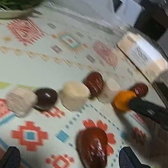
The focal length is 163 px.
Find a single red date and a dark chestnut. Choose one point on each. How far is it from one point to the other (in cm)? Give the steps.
Single red date: pixel (92, 149), depth ≈ 15.4 cm
Dark chestnut: pixel (45, 99), depth ≈ 16.7 cm
Gap in the image plane ≈ 6.8 cm
Depth gap = 16.7 - 15.4 = 1.3 cm
Straight-line distance = √(gap in the image plane² + depth gap²) = √(6.8² + 1.3²) = 6.9 cm
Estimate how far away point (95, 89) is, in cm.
21.5
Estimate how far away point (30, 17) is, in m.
0.30
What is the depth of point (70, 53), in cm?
28.2
